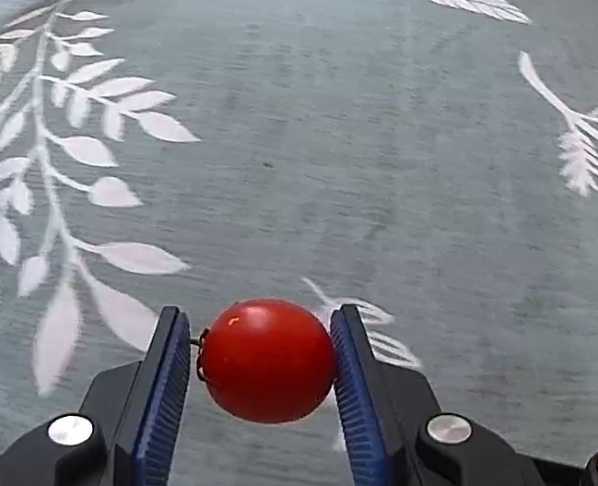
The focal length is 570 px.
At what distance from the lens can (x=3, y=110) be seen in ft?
1.035

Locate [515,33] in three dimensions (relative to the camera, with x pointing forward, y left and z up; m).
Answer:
(0.320, -0.138, 0.127)

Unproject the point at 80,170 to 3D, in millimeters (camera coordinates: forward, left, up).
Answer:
(274, 112, 36)

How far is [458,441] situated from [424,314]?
5.15 inches

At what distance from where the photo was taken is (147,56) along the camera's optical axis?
33.6 cm

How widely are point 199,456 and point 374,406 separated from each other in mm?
108

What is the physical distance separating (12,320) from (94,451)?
16.5 centimetres

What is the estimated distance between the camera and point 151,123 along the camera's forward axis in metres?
0.292

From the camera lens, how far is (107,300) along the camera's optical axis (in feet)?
0.721

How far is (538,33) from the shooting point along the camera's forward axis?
0.319 metres

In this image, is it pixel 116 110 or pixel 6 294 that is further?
pixel 116 110

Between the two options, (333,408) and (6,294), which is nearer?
(333,408)

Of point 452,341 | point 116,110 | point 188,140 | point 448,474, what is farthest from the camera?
point 116,110

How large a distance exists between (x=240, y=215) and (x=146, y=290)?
0.175 feet

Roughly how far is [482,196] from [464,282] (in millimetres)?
47

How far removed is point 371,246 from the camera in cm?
22.8

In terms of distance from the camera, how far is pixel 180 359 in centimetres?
10.8

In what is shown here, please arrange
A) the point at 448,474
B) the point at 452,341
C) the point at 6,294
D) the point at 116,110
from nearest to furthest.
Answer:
the point at 448,474, the point at 452,341, the point at 6,294, the point at 116,110

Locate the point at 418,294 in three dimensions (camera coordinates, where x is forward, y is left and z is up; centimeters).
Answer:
(21.2, -4.5, -2.0)

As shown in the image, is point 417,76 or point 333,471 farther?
point 417,76

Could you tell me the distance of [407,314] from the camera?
8.12 inches

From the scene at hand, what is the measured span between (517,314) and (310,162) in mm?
118

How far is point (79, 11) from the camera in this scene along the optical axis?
397 mm
